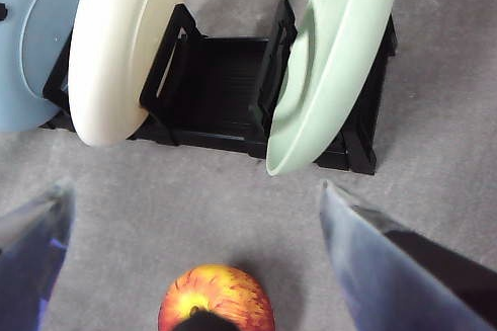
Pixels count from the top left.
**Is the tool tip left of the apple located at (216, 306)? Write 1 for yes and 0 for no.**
1

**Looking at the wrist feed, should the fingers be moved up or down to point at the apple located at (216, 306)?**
down

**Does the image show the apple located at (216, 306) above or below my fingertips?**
below

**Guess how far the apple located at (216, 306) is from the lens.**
28.0cm

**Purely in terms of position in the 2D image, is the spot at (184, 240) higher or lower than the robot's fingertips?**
lower

